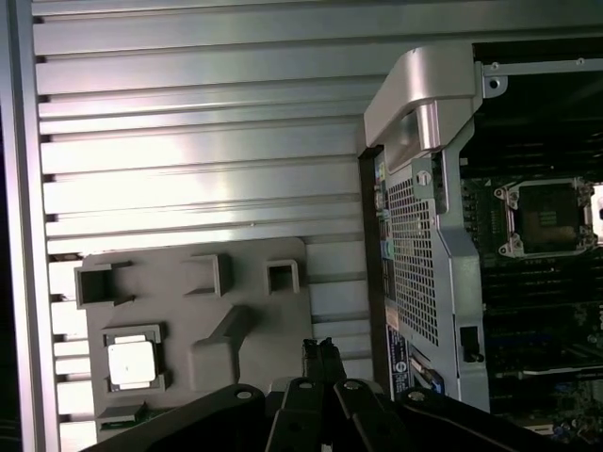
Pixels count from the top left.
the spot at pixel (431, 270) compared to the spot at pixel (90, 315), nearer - The spot at pixel (431, 270).
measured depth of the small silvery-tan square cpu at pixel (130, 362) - 34.8 cm.
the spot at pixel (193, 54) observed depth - 37.1 cm.
